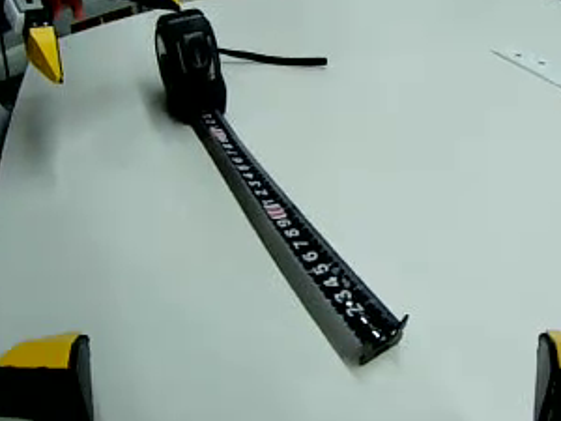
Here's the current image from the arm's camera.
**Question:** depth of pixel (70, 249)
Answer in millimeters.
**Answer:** 229 millimeters

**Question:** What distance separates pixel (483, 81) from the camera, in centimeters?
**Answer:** 37.1 centimeters

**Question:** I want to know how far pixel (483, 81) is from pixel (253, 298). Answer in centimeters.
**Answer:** 34.0 centimeters

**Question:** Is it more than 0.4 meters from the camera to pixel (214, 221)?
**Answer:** No

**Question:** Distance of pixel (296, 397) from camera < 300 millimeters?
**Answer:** Yes

